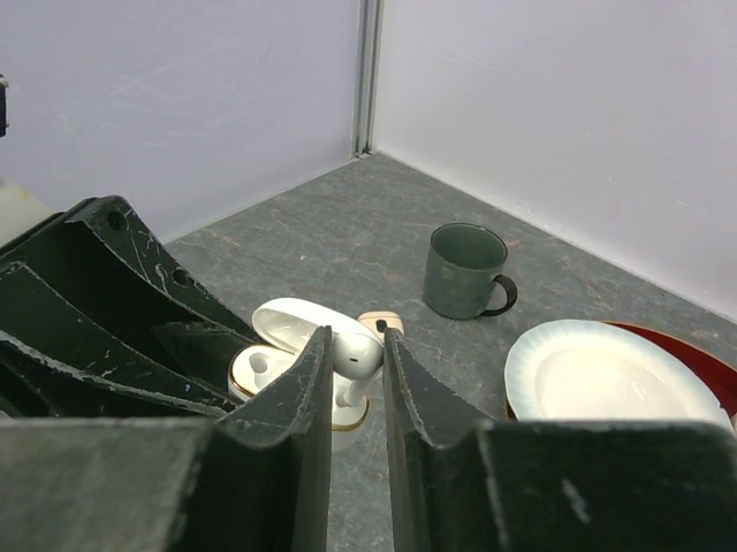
Input: Given 900 mm, is the surface at x=223, y=240 nearer the camera than that?
Output: Yes
Input: Given 440 mm, is the surface at x=735, y=282 nearer the camera than that?
Output: No
Input: Given 600 mm, is the surface at x=404, y=54 nearer the camera than that?
Output: No
